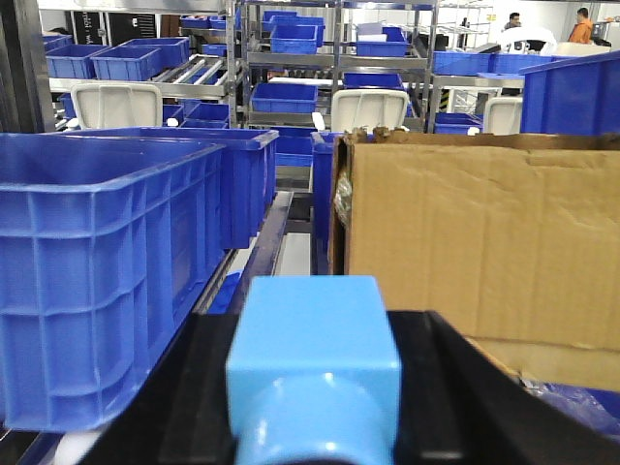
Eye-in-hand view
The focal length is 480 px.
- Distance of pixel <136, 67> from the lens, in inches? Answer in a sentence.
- Its depth is about 104.8 in.
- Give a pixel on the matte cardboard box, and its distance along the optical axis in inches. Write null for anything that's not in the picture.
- <483, 243>, 15.2 in
